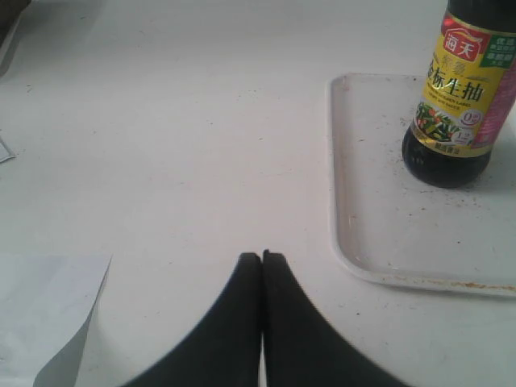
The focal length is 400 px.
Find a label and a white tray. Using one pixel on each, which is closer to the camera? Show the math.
Label: pixel (468, 98), depth ~ 26.3 cm
White tray: pixel (407, 233), depth ~ 29.1 cm
Depths: 26.3 < 29.1
Answer: label
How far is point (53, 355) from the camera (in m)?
0.229
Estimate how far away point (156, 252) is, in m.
0.280
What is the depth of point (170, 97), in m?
0.428
